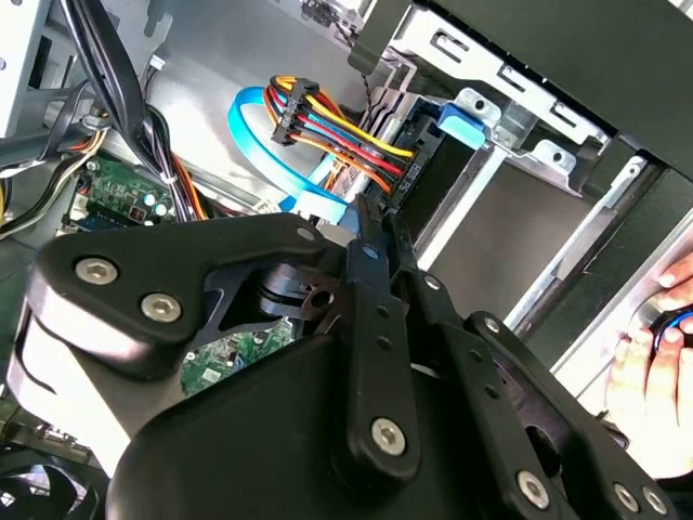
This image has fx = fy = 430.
Tell me which of the spot at (489,234) and the spot at (154,329) is more distant from the lens. The spot at (489,234)
please estimate depth for the spot at (62,109)
(in metres) About 0.211 m
Which is nearer in depth, the spot at (31,394) or the spot at (433,246)? The spot at (31,394)
In the actual world, the spot at (489,234) is how far from the spot at (311,77) in metres? About 0.156 m
Need depth of the spot at (262,255) from the camera. (in metres) About 0.098 m
Measure how far the spot at (154,329) and the spot at (262,255) are from each other. (in metres) About 0.036 m
Check: the spot at (311,77) nearer than 0.7 m to camera? (Y/N) Y
